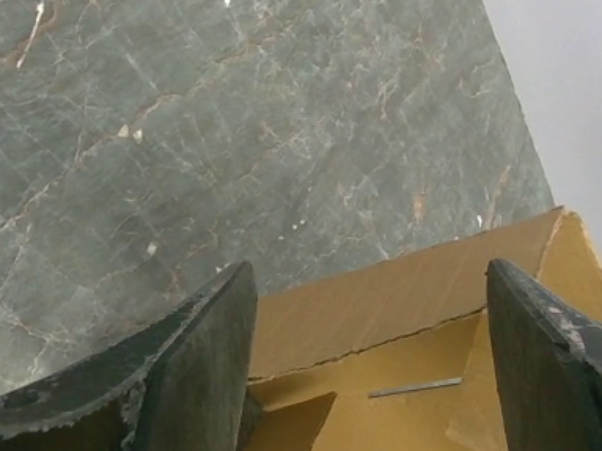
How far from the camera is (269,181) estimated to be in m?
0.345

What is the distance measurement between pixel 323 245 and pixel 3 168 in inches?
7.05

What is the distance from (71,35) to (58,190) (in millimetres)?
70

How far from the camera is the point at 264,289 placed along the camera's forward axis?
0.328 meters

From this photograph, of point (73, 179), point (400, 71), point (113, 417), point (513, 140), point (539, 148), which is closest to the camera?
point (113, 417)

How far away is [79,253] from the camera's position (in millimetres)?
260

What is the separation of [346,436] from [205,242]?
115 millimetres

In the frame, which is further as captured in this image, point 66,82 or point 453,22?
point 453,22

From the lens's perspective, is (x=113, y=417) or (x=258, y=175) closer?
(x=113, y=417)

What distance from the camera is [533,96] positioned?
664 millimetres

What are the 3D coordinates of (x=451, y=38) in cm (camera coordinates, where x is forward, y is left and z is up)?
(54.7, -13.9, 17.3)

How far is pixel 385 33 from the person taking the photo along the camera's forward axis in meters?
0.465

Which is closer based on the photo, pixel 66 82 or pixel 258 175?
pixel 66 82

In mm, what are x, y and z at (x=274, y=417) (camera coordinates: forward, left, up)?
(287, 11, -87)

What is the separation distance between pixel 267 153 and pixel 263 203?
1.18 inches

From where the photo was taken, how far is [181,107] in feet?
1.016

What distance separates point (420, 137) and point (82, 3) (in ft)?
0.895

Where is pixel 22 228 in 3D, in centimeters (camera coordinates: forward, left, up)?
(24.6, 10.5, -0.1)

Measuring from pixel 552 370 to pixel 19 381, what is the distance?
20.4cm

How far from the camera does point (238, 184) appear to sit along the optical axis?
1.076ft

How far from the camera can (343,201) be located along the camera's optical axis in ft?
1.277

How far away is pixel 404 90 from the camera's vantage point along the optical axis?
47.0 centimetres

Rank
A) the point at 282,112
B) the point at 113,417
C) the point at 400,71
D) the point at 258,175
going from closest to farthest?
the point at 113,417, the point at 258,175, the point at 282,112, the point at 400,71
